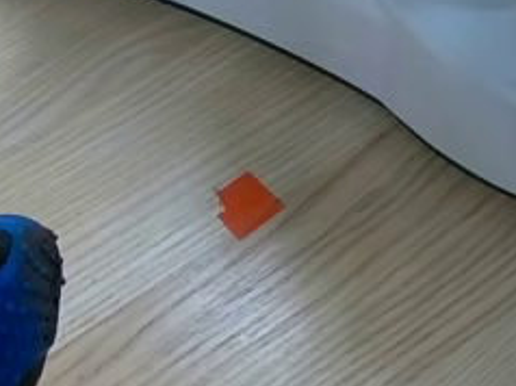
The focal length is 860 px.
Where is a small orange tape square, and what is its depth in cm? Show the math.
Location: (250, 202)
Opposite edges: (224, 221), (268, 188)
Apparent size = √((268 − 224)² + (221 − 188)²) = 55 px
Physical size ≈ 1.9 cm
Depth = focal length × physical size ÷ apparent size = 860 × 1.9 ÷ 55 = 29.7 cm
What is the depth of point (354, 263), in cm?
28.7
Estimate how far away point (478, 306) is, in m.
0.282
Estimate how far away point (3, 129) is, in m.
0.304
